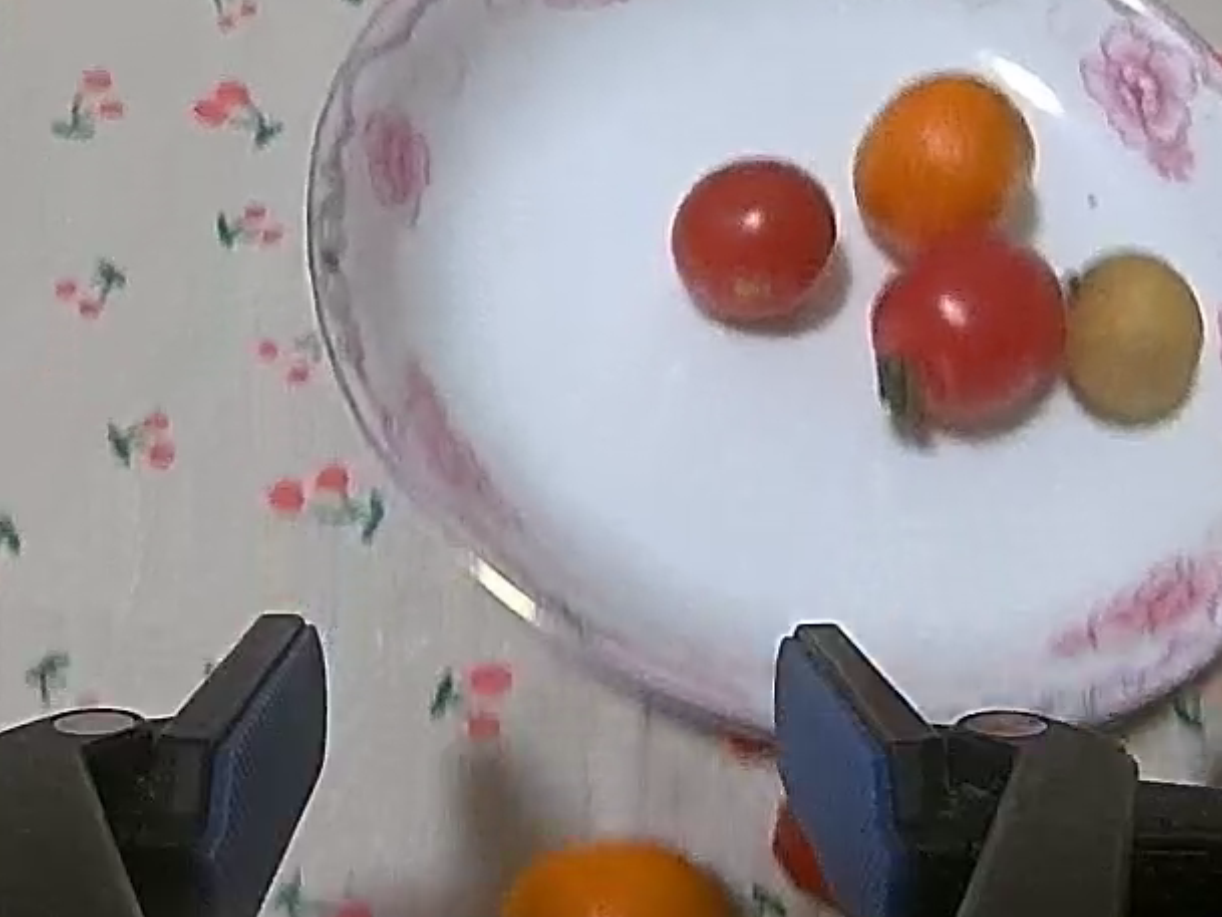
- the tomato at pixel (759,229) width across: 28mm
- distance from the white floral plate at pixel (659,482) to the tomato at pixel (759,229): 46mm
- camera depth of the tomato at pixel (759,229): 253mm
